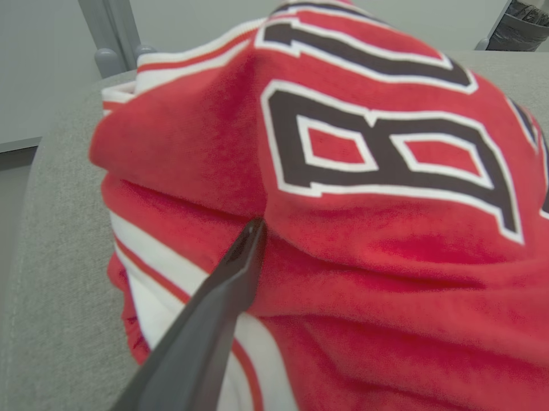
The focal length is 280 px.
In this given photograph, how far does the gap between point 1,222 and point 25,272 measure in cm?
53.2

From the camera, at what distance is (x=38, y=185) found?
0.232 m

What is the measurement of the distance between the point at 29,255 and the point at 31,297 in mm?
32

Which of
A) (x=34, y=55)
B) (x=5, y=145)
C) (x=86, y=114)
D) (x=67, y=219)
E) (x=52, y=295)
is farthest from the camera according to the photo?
(x=5, y=145)

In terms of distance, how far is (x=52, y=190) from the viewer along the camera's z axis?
219 millimetres

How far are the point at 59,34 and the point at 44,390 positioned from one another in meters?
0.573

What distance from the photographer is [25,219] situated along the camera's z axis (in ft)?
0.709

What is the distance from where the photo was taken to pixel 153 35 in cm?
54.5

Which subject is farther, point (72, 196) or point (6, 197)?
point (6, 197)

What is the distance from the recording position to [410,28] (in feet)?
2.211

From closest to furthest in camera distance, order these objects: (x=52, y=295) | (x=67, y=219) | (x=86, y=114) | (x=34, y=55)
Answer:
(x=52, y=295)
(x=67, y=219)
(x=86, y=114)
(x=34, y=55)

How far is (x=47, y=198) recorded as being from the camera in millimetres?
217

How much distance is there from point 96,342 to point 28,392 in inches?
1.64

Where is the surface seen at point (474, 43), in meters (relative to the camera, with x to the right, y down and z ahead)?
(0.618, -0.508, 0.785)

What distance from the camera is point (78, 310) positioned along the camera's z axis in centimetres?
16.2

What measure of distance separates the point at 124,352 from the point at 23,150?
2.484 ft

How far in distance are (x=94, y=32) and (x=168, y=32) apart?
12.3cm

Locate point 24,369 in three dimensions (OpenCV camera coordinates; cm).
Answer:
(-13.0, 8.6, 15.5)

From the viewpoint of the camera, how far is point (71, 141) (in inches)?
9.64

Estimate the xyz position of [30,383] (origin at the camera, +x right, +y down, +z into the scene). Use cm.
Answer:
(-12.3, 9.1, 15.0)

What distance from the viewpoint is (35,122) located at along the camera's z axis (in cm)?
59.5

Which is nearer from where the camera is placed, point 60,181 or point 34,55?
point 60,181

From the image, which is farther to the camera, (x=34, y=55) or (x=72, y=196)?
(x=34, y=55)
